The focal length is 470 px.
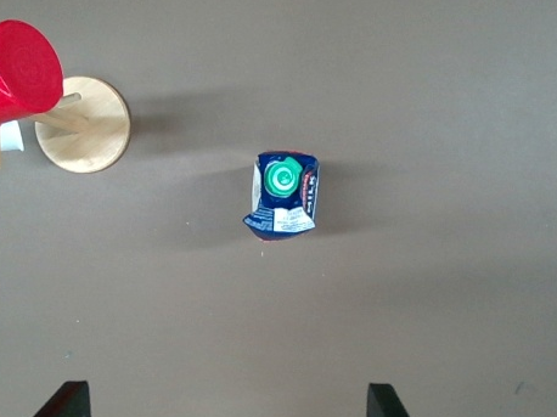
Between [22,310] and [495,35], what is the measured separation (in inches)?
28.63

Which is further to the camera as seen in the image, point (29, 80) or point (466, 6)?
point (466, 6)

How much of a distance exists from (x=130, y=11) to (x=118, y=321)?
0.412 metres

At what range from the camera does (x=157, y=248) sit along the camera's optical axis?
0.630m

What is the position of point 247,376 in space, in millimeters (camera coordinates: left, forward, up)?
(43, 641, -233)

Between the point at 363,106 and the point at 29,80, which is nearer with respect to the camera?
the point at 29,80

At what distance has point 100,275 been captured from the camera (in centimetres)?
63.2

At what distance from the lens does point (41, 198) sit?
0.625 metres

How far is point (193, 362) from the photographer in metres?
0.640

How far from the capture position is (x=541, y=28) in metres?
0.615

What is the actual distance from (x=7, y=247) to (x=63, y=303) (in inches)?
4.27

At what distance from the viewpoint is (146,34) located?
613 mm

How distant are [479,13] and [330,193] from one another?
292 millimetres

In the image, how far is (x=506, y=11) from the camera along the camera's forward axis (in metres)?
0.614

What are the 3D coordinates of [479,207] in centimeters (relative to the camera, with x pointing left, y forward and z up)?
(-26.3, 62.8, 0.1)

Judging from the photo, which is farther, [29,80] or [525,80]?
[525,80]

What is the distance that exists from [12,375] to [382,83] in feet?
2.126

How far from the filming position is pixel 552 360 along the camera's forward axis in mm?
641

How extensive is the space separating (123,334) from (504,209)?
1.769 ft

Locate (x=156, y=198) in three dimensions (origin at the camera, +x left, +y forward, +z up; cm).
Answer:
(16.4, 62.6, 1.3)

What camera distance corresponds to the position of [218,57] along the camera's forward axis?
24.23 inches
